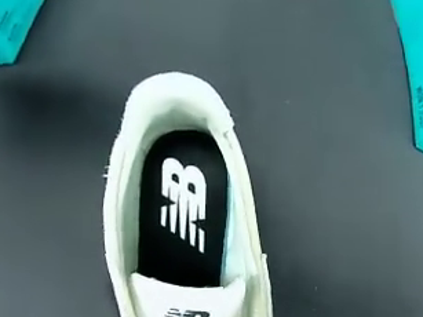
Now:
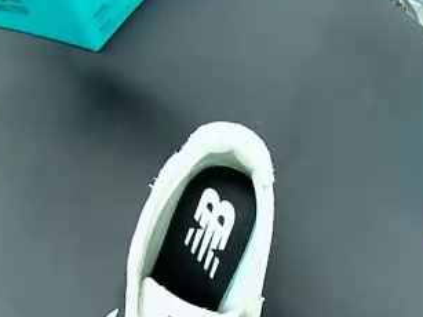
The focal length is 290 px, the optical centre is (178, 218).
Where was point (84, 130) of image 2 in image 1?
[22, 144]
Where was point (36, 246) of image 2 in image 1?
[13, 280]
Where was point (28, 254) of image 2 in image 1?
[8, 291]
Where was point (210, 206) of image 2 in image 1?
[174, 176]
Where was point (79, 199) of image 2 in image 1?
[39, 216]
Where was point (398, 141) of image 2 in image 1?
[345, 55]
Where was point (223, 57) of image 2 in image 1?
[141, 24]
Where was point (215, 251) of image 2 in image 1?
[196, 222]
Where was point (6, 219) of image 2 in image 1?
out of view
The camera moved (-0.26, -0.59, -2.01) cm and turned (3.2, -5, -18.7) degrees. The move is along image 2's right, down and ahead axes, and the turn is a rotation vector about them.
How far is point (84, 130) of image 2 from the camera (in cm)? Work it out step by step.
Same point in image 1: (22, 144)
Lens distortion: too large to triangulate
Depth ≈ 26.2 cm
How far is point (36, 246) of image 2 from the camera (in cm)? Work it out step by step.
Same point in image 1: (13, 280)
Lens distortion: too large to triangulate
Depth ≈ 25.8 cm
